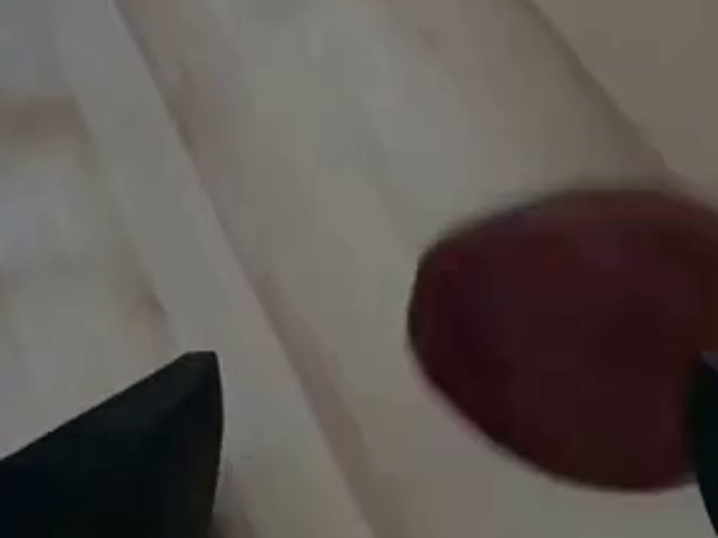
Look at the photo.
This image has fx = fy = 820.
From the camera, the surface at [362, 39] is more distant than the surface at [31, 521] by 8.5 inches.
The real-world distance between the surface at [357, 319] and the surface at [286, 392] is approximately 1.6 inches.
From the viewpoint of this photo, the surface at [279, 324] is 11.6 inches away.
From the surface at [279, 324] to the surface at [89, 344] it is 4.5 inches.
A string stretched from the surface at [362, 39] to the surface at [31, 521] would measure 9.4 inches.
In camera coordinates, the surface at [357, 319] has a depth of 10.7 inches.
From the viewpoint of this photo, the surface at [286, 392] is 11.4 inches away.
